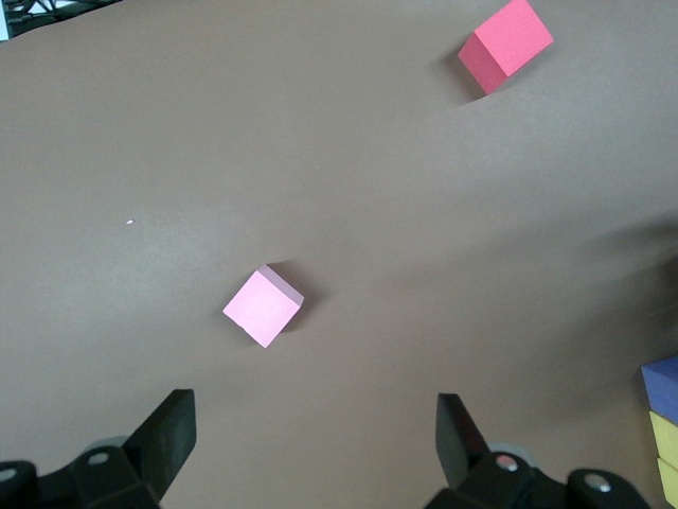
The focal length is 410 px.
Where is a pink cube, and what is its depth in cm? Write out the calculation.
Pixel: (512, 37)
Edge pixels: (485, 21), (522, 66)
Apparent size = √((522 - 485)² + (66 - 21)²) = 58 px
Real size ≈ 6.0 cm
Depth = focal length × real size / apparent size = 410 × 6.0 / 58 = 42.4 cm
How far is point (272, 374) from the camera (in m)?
0.511
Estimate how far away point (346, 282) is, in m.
0.501
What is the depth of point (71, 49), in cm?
47.8
